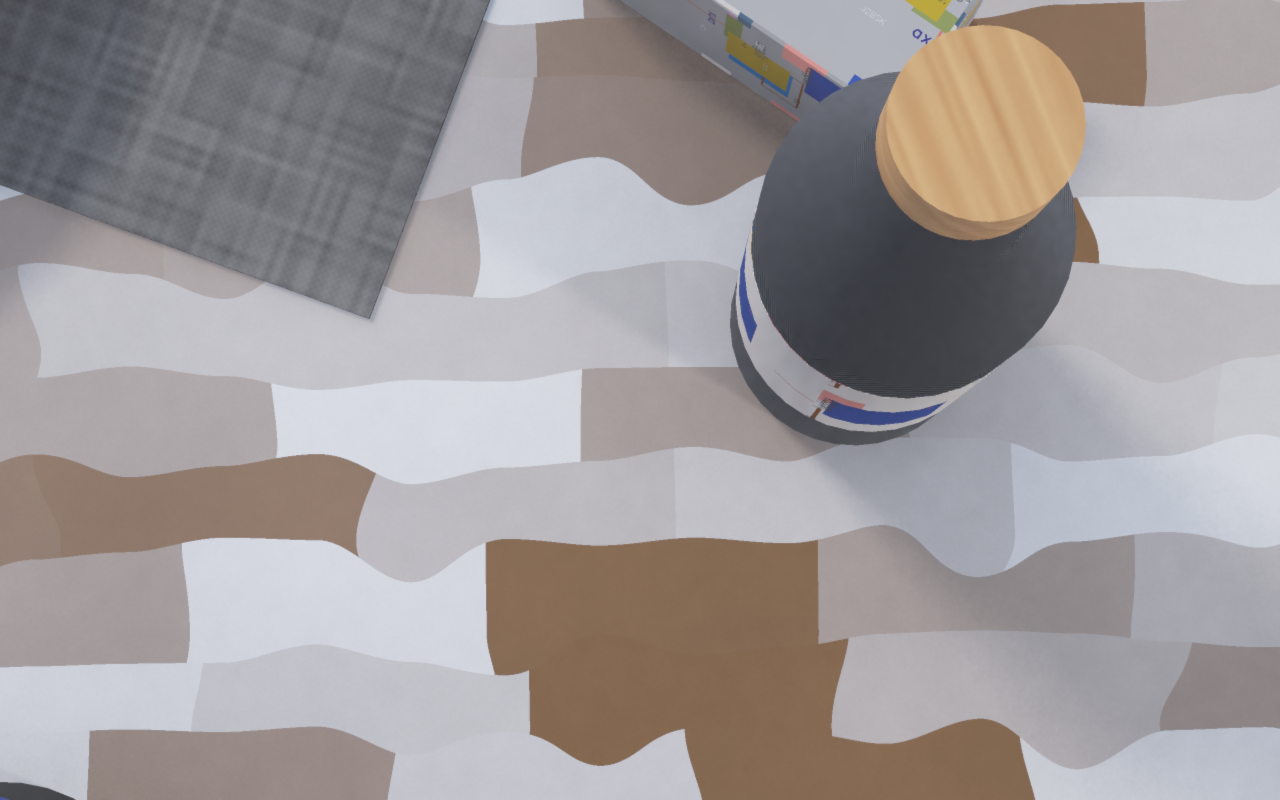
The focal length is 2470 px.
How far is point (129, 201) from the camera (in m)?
0.601
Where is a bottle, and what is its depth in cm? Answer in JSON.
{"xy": [910, 237], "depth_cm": 39.9}
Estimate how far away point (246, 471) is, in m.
0.596
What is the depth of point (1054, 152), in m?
0.370
